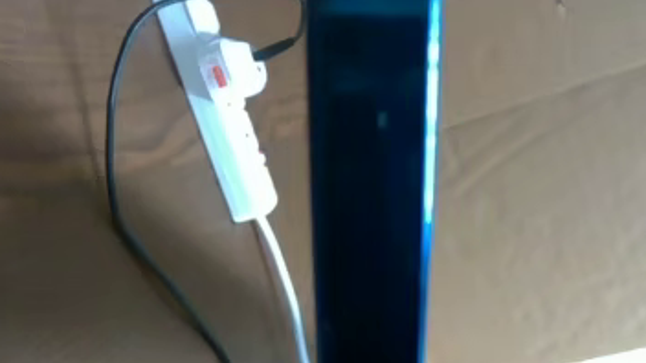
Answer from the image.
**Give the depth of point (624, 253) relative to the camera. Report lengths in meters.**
0.858

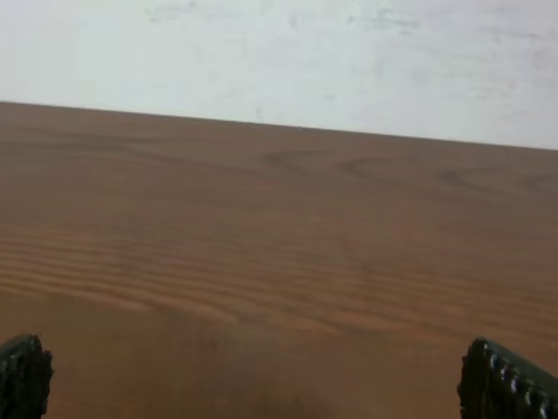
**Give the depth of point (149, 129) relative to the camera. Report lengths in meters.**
0.573

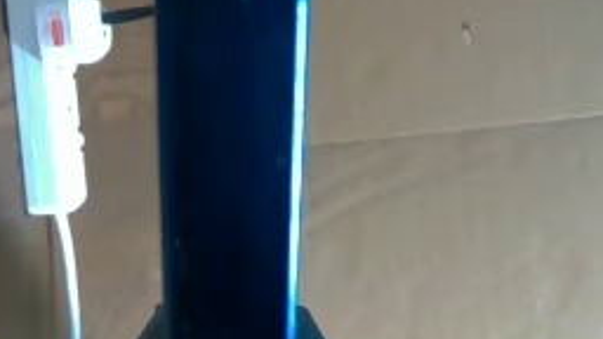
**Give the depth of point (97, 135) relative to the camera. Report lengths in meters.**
0.681

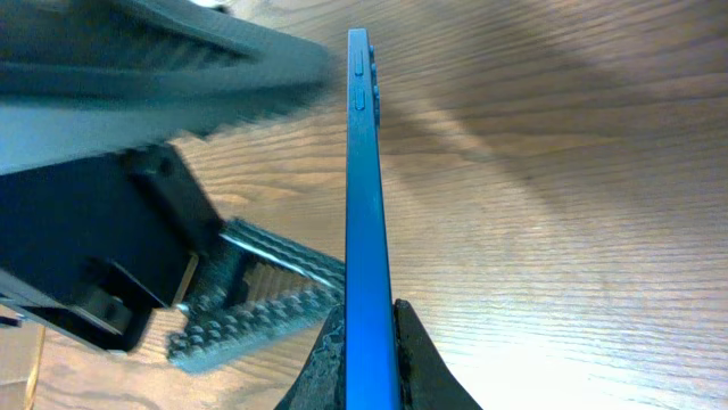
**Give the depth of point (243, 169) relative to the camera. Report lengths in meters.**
0.426

